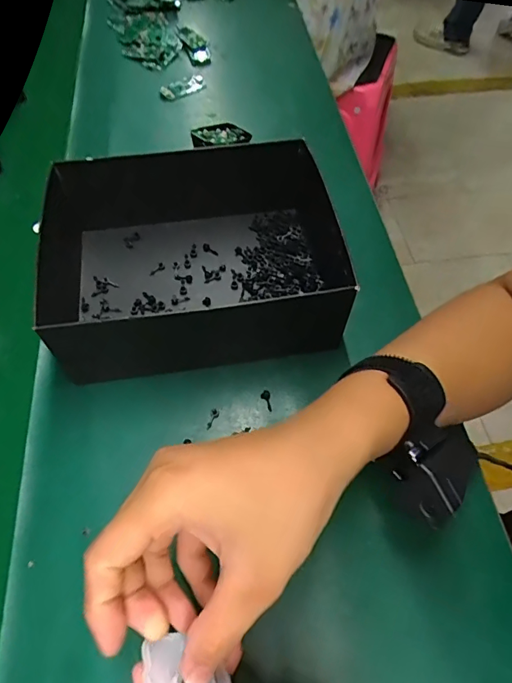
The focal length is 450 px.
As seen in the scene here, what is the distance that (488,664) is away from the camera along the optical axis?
0.28 meters

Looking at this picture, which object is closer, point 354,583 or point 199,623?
point 199,623

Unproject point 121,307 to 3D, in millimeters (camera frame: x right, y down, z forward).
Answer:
(-125, -32, 418)

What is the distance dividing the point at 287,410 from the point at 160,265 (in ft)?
0.64

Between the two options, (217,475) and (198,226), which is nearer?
(217,475)

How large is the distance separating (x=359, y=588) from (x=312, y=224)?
30.4cm

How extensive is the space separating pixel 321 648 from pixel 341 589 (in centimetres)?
3.6

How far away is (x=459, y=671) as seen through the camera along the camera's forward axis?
277 millimetres

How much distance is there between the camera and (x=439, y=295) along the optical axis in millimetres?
1575

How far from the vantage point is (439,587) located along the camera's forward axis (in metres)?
0.30

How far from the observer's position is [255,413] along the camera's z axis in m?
0.37

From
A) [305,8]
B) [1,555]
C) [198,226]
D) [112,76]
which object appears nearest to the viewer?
[1,555]

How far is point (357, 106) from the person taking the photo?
126.9 cm

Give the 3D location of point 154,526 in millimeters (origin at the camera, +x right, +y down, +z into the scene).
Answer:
(-45, 82, 200)

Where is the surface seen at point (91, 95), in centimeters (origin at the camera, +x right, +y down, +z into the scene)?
(-22.0, -32.9, 60.2)

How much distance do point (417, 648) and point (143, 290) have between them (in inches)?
13.83

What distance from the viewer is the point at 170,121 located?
590 mm

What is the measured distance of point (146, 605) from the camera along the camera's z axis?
0.22 metres

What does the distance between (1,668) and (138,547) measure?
6.51 inches

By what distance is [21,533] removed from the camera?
0.32m

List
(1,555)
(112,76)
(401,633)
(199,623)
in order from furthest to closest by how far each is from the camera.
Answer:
(112,76), (1,555), (401,633), (199,623)

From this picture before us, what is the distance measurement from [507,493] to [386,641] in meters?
0.99

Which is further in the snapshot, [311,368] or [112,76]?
[112,76]
